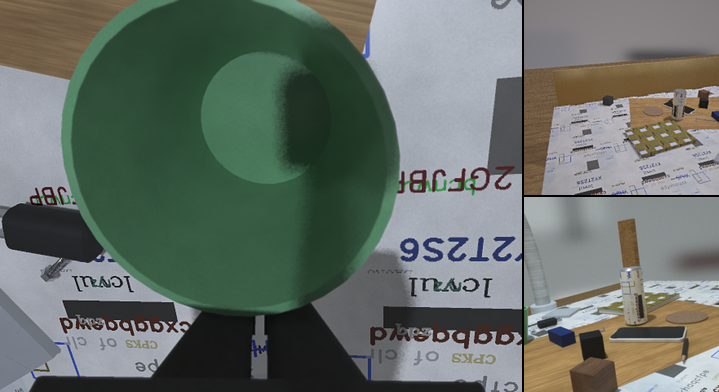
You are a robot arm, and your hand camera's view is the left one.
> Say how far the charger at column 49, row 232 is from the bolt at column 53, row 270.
3.7 centimeters
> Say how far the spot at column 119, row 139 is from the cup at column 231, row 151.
6.2 centimeters
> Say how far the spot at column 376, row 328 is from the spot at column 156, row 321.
12.6 centimeters
